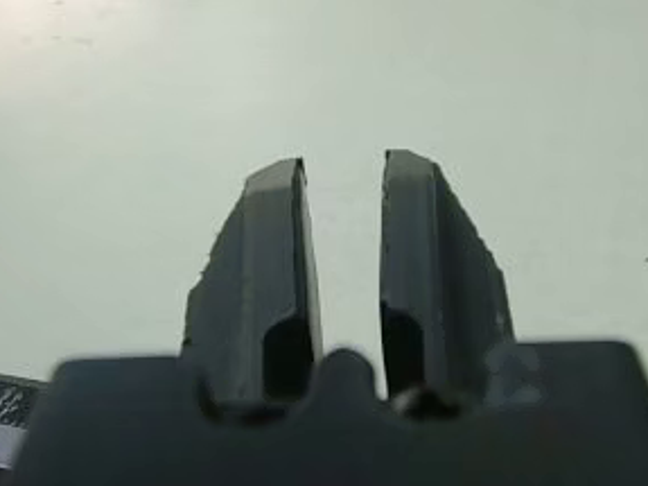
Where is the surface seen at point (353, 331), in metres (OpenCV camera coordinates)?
(0.011, 0.032, 0.245)

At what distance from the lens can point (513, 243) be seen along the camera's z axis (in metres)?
0.270

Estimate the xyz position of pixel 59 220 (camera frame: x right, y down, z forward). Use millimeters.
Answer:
(-132, -12, 342)

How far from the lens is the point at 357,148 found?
0.353 m

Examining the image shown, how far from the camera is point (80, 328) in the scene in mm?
272

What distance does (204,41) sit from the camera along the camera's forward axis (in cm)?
53.1

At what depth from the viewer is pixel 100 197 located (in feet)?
1.161

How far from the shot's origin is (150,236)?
0.319 m

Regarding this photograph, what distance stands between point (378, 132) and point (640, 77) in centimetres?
15.3

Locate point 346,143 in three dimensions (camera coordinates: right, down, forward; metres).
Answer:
(0.012, -0.054, 0.360)

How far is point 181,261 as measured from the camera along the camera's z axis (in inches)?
11.76

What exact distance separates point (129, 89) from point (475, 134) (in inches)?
10.17

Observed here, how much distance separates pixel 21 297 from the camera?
0.971ft

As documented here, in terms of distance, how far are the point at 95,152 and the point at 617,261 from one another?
11.60 inches

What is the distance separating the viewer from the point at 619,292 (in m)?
0.237
